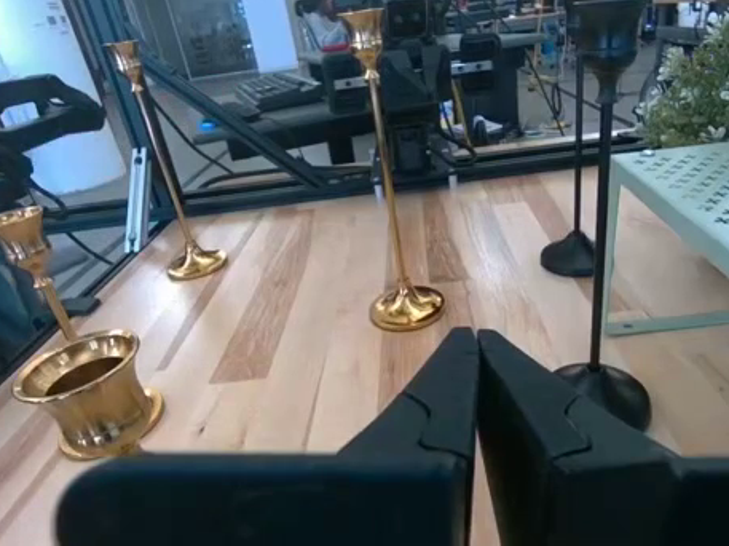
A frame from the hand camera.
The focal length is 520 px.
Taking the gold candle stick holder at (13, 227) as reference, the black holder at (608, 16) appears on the right side in the photo.
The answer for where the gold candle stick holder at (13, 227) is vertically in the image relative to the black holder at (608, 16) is down.
